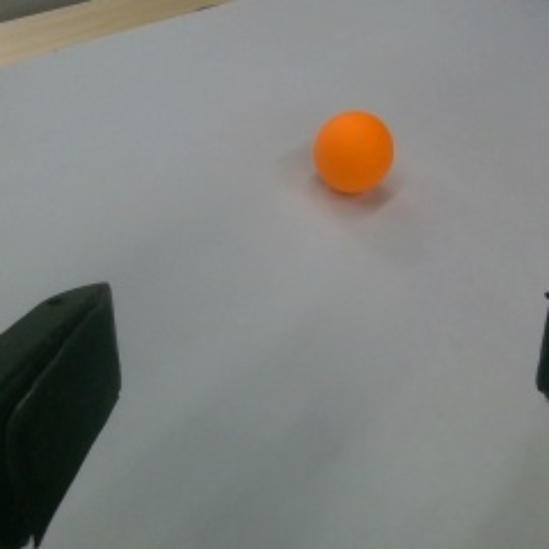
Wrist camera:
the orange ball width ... 3.7 centimetres
